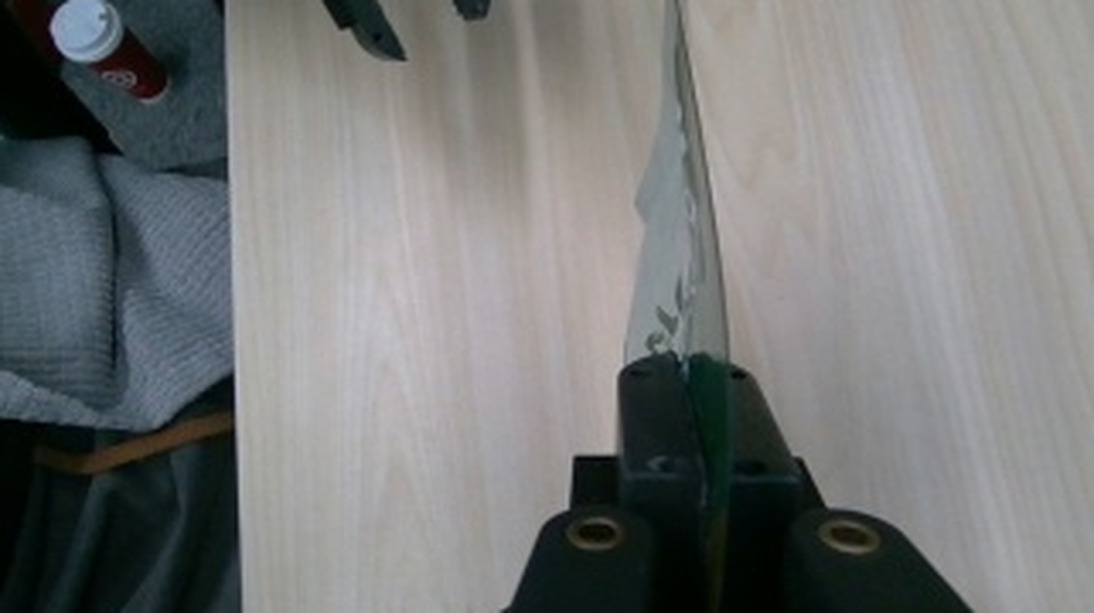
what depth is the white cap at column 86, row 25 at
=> 98.4 cm
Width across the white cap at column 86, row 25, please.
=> 9.0 cm
